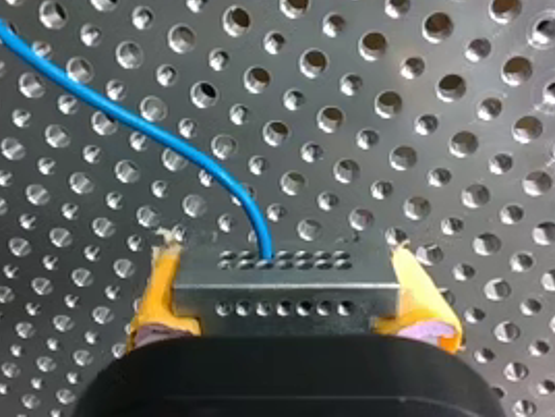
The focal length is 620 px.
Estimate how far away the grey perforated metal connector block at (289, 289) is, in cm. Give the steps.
Physical size ≈ 3.9 cm
Endpoints: (174, 289), (398, 289)
Size in the image = 398 - 174 = 224 px
Depth = focal length * physical size / size in the image = 620 * 3.9 / 224 = 10.8 cm
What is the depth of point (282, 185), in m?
0.228
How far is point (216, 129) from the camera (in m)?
0.221
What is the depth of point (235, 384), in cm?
7.8
